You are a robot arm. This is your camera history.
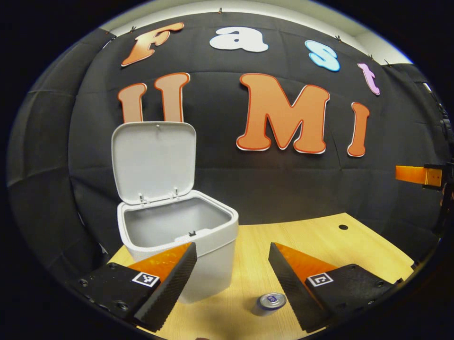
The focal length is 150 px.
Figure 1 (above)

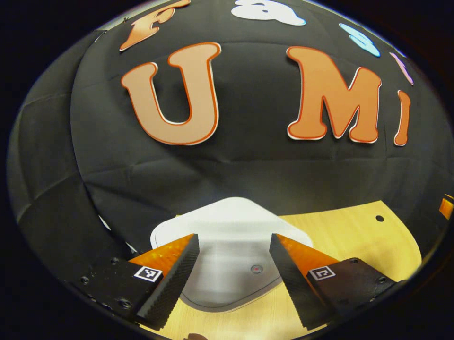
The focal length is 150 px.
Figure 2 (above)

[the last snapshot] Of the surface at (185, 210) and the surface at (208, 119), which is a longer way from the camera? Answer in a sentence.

Checking the surface at (185, 210) against the surface at (208, 119), the farther from the camera turns out to be the surface at (185, 210).

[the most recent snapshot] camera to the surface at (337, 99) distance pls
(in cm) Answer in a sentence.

From where the picture was taken, the surface at (337, 99) is about 26.8 centimeters away.

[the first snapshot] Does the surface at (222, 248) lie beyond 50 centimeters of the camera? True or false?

False

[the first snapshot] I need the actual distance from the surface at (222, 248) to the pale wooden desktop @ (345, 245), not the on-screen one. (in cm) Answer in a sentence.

The distance of the surface at (222, 248) from the pale wooden desktop @ (345, 245) is about 51.2 centimeters.

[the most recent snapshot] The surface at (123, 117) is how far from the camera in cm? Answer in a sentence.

Looking through the camera, the surface at (123, 117) is about 36.3 centimeters away.

